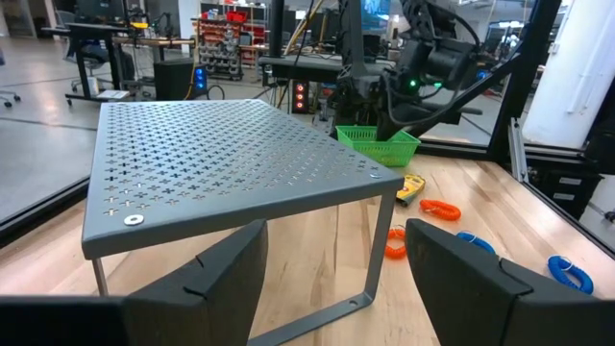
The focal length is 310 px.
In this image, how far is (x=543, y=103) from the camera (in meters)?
3.255

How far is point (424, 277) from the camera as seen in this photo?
0.093 meters

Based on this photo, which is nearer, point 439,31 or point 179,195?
point 179,195

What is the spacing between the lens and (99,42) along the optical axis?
345.4cm

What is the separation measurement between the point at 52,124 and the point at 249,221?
382.0 centimetres

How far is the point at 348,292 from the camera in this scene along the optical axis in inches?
12.35

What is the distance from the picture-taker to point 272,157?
256 millimetres

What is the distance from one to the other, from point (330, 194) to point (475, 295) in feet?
0.473

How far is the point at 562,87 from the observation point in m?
3.129

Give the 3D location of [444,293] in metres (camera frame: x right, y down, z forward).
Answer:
(0.036, 0.031, 0.082)

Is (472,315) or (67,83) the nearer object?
(472,315)

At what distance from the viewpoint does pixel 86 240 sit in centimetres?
14.2

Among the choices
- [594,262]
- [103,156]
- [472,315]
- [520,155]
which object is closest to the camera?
[472,315]

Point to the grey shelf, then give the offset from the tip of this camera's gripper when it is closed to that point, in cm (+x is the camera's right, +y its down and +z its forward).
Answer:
[231, 164], offset (-7.0, -2.8, 12.5)

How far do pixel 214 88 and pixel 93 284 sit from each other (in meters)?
4.186

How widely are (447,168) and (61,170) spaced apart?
259.9 centimetres

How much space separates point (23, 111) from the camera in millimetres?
3303

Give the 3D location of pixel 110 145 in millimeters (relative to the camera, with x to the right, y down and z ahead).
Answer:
(-159, -24, 246)
